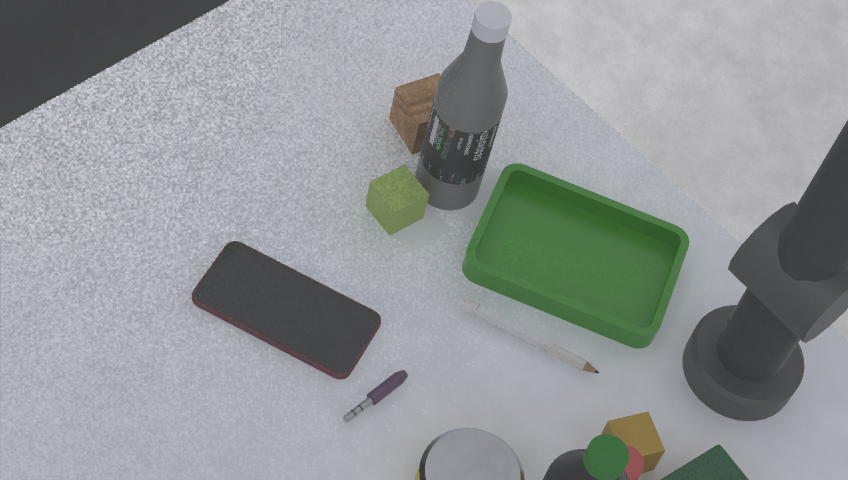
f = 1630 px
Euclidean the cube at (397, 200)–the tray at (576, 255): 0.6 feet.
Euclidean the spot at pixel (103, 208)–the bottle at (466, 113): 1.1 feet.
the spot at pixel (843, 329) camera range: 8.4 feet.
